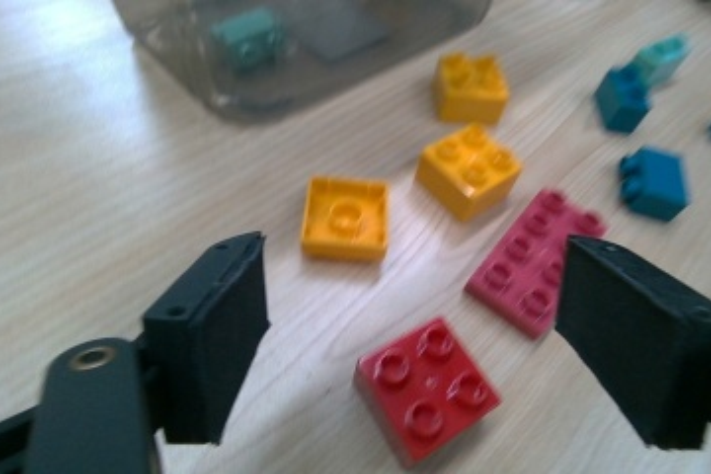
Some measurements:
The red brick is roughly 1.2 in across.
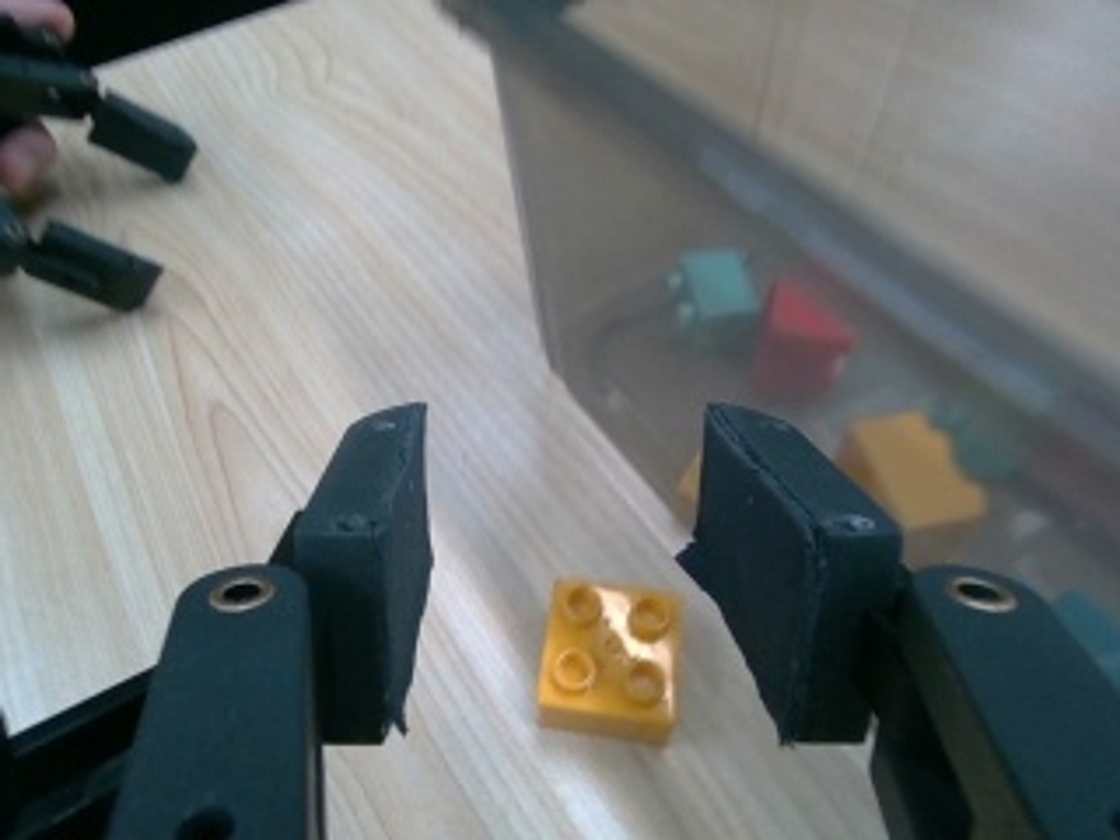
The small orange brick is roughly 1.2 in across.
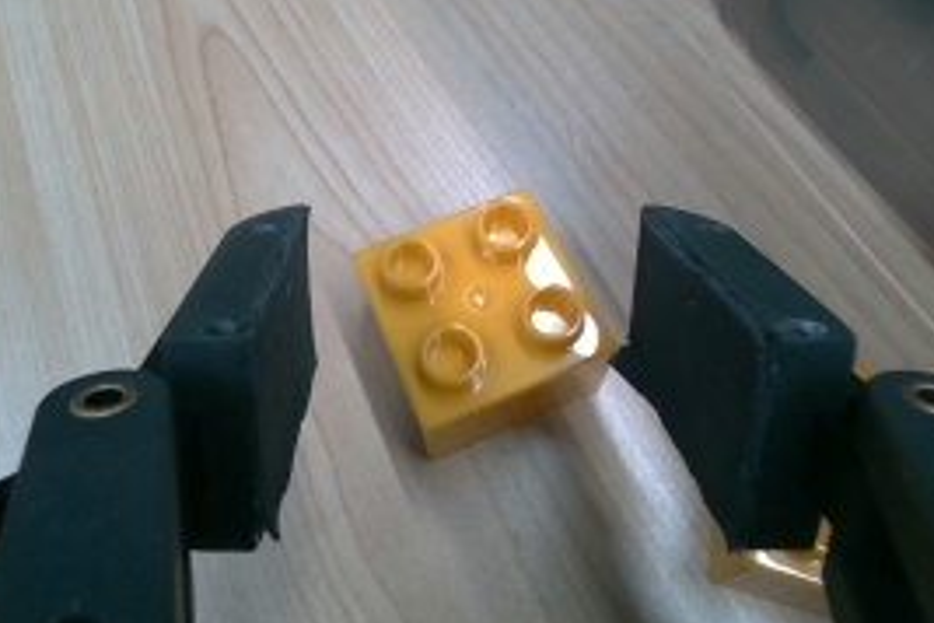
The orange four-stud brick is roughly 1.2 in across.
